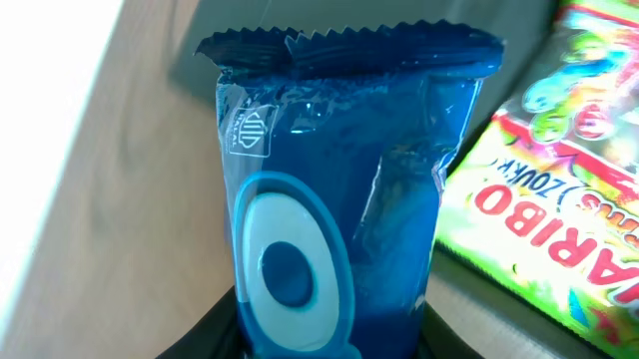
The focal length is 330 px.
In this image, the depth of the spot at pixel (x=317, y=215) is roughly 6.0 cm.
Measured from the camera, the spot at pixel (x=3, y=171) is 36.8 cm away.
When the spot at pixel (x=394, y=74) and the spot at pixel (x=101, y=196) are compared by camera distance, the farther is the spot at pixel (x=101, y=196).
